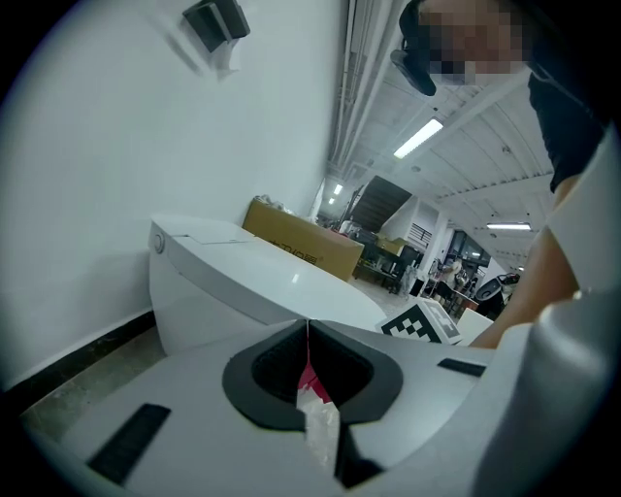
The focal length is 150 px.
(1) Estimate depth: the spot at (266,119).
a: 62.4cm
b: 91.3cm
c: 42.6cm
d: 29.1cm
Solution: a
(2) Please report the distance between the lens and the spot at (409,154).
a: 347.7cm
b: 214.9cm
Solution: b
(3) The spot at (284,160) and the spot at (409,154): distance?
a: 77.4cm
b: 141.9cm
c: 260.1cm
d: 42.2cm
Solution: c
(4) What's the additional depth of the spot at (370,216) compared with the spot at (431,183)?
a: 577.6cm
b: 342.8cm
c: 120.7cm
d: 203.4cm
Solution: d
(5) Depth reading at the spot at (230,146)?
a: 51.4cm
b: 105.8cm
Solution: a
